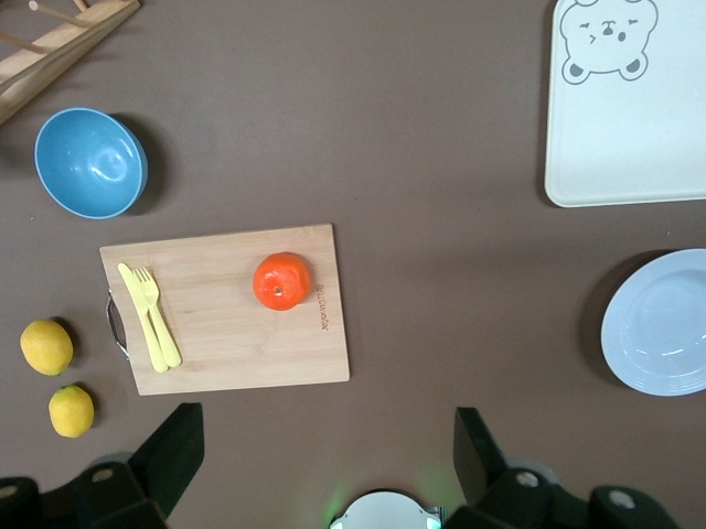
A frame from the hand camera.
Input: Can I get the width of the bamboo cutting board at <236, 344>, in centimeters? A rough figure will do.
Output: 32 cm
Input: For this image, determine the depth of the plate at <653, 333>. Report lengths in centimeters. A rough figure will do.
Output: 62 cm
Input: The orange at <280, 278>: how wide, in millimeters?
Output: 74 mm
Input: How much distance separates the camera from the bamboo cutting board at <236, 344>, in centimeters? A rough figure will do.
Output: 63 cm
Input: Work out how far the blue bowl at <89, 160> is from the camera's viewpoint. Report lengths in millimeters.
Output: 563 mm
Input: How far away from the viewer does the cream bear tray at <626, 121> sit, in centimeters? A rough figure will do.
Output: 54 cm
